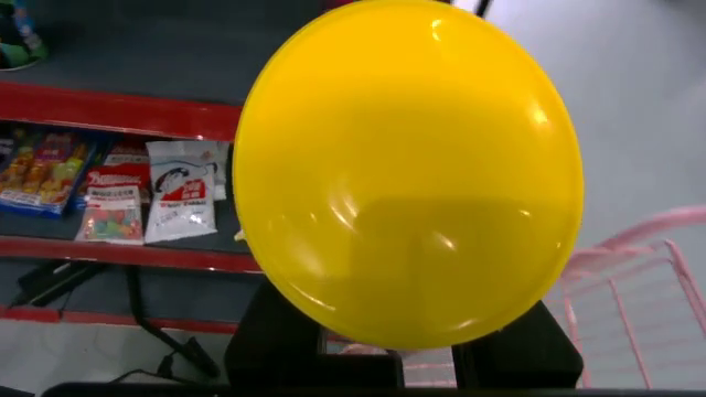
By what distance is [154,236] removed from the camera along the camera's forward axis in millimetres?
738

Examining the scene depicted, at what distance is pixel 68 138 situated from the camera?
792 mm

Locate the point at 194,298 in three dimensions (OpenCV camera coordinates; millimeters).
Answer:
(-450, 267, 1073)

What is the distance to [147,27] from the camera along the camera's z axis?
448mm

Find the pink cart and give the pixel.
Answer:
[651, 275]

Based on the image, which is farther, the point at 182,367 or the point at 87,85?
the point at 182,367

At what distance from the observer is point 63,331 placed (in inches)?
42.96

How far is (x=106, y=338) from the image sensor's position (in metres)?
1.087

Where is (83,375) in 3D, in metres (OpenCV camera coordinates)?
(-0.750, 0.474, 1.048)

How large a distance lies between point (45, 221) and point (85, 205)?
3.07 inches

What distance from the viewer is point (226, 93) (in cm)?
39.8

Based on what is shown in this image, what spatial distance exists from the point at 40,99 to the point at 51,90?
0.055ft

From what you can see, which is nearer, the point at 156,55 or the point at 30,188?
the point at 156,55

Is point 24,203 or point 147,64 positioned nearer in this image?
point 147,64

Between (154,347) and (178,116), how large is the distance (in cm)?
94.0

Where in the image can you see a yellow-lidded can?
(408, 165)

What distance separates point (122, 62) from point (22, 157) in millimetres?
560

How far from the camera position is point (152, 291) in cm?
107.5

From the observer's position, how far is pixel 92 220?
0.737 m
